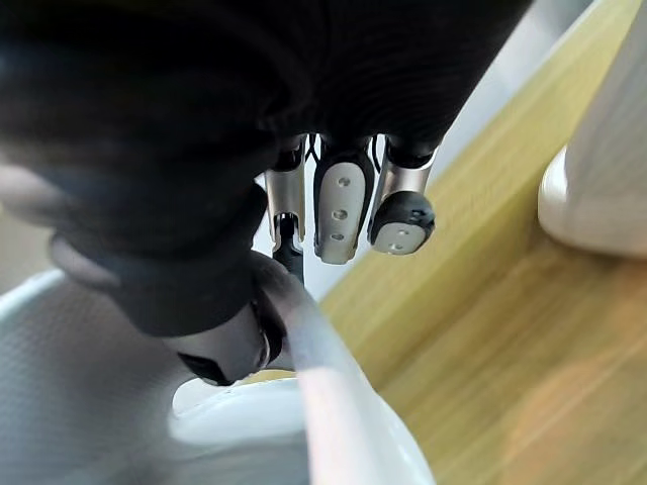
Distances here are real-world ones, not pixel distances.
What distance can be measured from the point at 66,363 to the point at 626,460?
0.166 m

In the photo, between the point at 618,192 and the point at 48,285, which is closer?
the point at 48,285

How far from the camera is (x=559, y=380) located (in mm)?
124

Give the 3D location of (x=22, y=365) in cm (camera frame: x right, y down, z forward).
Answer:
(-6.2, 2.4, 6.3)

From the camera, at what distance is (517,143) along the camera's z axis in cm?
17.4

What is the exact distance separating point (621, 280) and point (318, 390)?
6.10 inches

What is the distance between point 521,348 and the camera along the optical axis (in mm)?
145

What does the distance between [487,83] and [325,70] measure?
0.182 meters

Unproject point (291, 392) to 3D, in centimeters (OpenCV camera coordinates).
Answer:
(-0.7, 4.0, 8.9)

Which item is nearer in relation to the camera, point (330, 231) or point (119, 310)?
point (119, 310)

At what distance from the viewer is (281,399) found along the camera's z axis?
0.296ft

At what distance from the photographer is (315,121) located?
0.070 m

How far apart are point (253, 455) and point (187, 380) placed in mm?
27

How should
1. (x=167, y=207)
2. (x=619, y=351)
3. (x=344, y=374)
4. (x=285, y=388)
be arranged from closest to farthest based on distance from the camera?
(x=167, y=207) < (x=344, y=374) < (x=285, y=388) < (x=619, y=351)

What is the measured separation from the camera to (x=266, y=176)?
0.102 meters

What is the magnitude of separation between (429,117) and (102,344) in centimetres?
9.2

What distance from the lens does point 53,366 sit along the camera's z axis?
67 millimetres

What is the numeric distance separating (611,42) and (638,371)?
17.2 cm

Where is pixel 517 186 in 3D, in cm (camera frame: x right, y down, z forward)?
(11.6, -3.9, 17.6)

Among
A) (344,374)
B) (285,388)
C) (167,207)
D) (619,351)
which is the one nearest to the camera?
(167,207)

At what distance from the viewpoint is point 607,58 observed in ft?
0.531

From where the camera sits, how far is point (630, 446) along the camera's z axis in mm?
97
